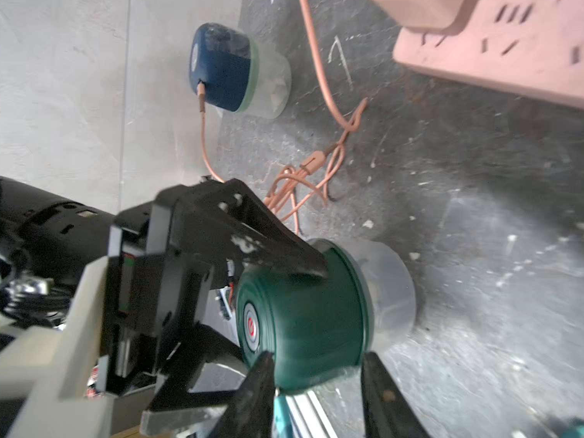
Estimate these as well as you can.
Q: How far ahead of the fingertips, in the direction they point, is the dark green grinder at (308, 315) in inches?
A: 1.5 inches
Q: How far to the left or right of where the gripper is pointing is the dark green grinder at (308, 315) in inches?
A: 0.3 inches to the left
